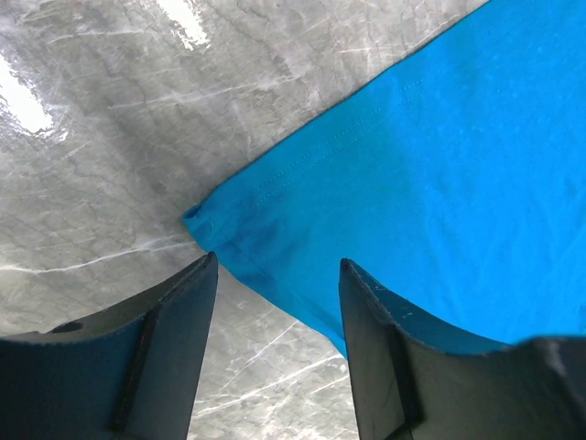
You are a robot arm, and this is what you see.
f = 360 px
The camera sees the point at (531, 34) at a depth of 20.6 cm.
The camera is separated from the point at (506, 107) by 22.4 cm.
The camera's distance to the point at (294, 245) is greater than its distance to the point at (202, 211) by 3.2 cm.
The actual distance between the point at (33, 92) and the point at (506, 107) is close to 25.0 cm.
